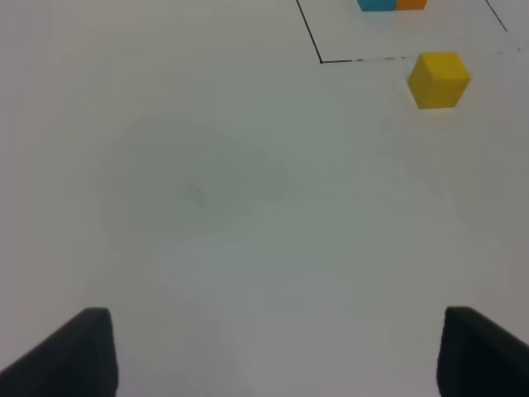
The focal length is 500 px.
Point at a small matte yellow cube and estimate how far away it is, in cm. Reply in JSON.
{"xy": [440, 78], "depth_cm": 47.7}
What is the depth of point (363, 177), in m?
0.443
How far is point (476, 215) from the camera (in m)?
0.433
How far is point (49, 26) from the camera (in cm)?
51.2
